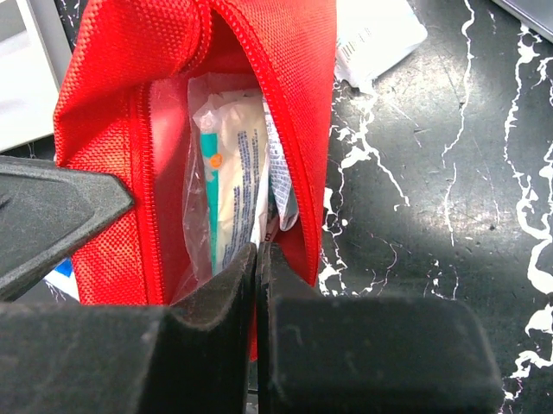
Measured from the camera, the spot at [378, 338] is 3 centimetres away.
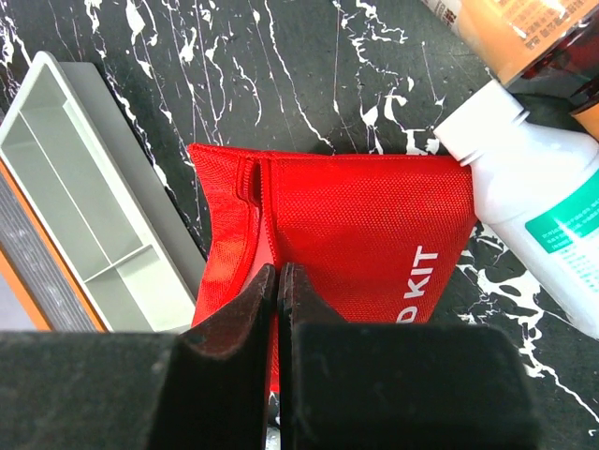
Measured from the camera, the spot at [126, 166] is 26 centimetres away.
